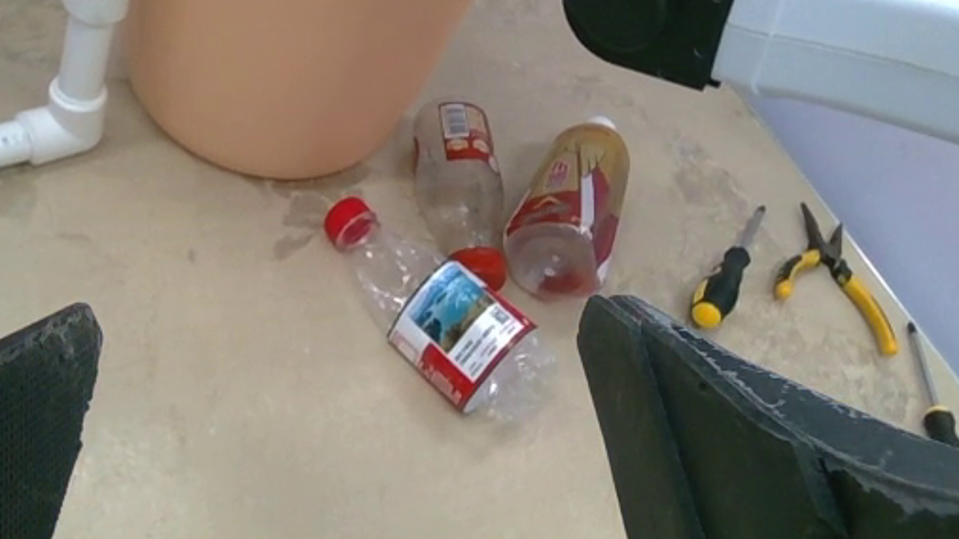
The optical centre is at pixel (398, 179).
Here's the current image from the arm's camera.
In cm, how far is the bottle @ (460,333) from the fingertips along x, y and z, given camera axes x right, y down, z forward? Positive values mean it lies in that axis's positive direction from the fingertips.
(4.4, 6.5, 32.3)
